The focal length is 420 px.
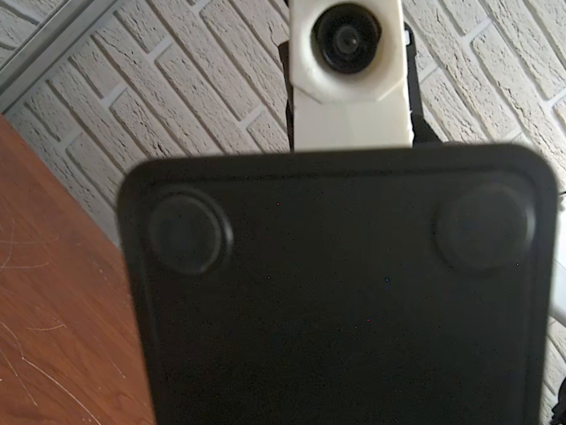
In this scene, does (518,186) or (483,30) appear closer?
(518,186)

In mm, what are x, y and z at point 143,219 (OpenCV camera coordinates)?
(-21, 2, 73)

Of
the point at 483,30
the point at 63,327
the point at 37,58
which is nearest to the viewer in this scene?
the point at 63,327

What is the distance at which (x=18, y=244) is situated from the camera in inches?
19.20

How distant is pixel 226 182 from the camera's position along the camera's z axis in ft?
0.230

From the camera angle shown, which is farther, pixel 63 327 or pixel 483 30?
pixel 483 30

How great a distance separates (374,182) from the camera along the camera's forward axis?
2.56 inches

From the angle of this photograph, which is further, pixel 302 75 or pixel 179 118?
pixel 179 118

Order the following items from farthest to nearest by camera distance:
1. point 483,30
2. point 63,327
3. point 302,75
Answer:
point 483,30 > point 63,327 > point 302,75

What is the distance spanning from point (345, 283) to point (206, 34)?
656 mm

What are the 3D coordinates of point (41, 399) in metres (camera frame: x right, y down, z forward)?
(-0.193, 0.145, 0.369)

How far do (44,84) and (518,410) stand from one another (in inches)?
30.22

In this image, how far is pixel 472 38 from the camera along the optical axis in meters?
0.603

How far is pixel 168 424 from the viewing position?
78 millimetres

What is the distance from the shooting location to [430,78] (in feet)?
2.010

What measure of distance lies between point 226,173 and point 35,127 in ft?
2.411

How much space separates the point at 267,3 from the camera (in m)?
0.650

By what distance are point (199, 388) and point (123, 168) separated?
0.659 m

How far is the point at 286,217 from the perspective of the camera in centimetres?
6.9

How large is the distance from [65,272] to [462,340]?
522 millimetres

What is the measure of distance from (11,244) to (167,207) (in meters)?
0.480

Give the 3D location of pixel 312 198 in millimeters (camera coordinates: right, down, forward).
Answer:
(5, -2, 67)

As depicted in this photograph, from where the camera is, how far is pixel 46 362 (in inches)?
15.77
